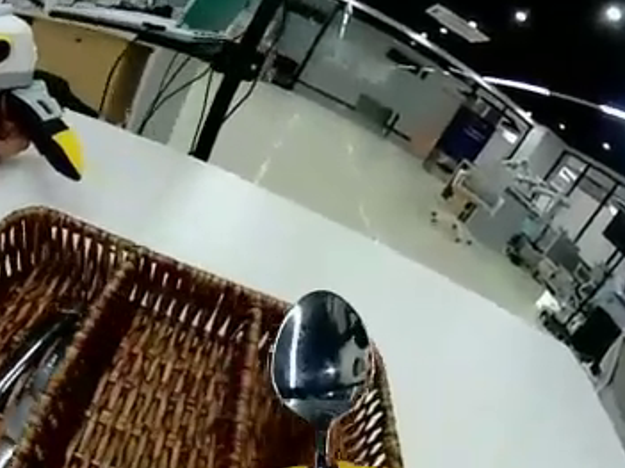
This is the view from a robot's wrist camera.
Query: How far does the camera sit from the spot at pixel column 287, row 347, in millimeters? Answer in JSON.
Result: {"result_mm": 127}
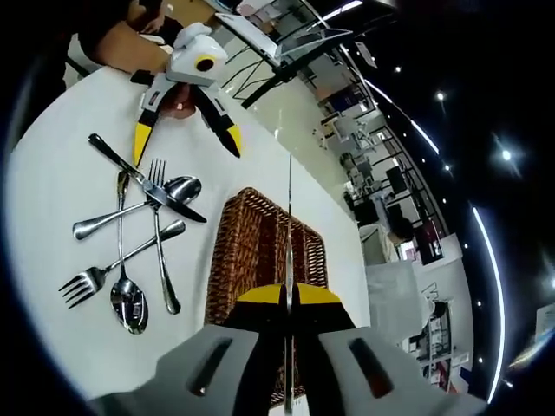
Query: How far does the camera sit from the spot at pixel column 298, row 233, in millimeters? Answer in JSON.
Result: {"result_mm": 384}
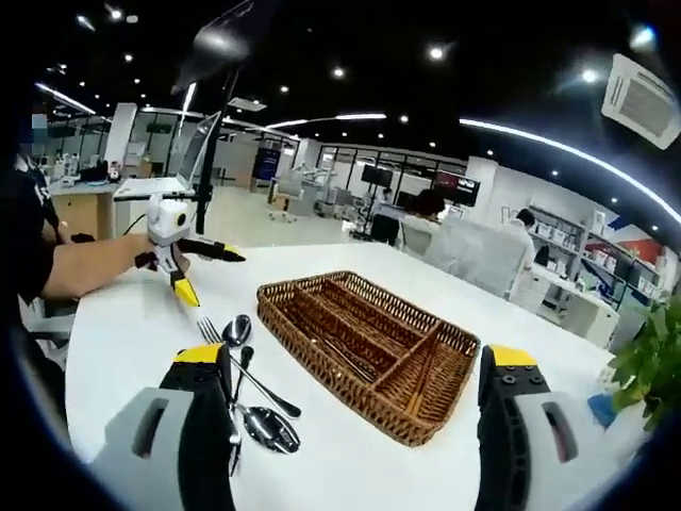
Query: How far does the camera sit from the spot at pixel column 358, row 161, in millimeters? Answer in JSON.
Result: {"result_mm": 5281}
